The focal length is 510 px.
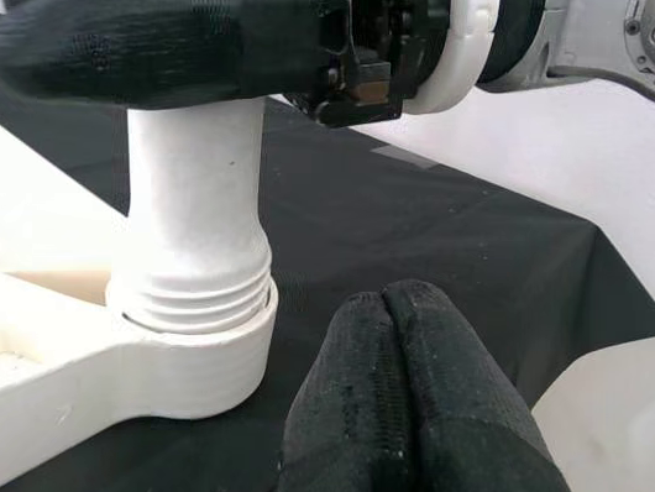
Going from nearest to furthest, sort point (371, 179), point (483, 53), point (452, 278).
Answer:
point (483, 53) → point (452, 278) → point (371, 179)

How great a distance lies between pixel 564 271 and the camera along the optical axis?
0.38 m

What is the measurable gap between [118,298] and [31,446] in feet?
0.17

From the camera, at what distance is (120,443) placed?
0.576 feet

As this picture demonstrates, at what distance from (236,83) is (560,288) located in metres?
0.33

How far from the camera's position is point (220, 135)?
15.0 centimetres

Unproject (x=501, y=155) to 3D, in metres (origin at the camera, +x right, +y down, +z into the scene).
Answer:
(0.176, -0.092, 0.503)

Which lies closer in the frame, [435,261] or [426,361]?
[426,361]

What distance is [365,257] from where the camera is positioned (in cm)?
32.4

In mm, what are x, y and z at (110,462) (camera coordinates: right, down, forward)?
(-72, 72, 169)

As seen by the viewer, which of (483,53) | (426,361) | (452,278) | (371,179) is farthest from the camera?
(371,179)

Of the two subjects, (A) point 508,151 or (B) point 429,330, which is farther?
(A) point 508,151

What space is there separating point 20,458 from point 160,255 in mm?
75

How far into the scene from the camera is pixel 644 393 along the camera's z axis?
47.3 cm

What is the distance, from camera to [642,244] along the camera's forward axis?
43.7 centimetres

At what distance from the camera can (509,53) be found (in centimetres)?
15.3

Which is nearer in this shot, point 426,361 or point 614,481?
point 426,361

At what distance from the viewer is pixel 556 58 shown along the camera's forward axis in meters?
0.16

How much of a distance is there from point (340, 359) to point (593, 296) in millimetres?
405

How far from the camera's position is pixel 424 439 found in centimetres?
6.0

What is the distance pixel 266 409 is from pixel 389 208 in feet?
0.79

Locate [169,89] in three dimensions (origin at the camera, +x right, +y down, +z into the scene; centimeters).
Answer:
(-3.3, -3.2, 10.6)

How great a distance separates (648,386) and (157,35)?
1.757 ft
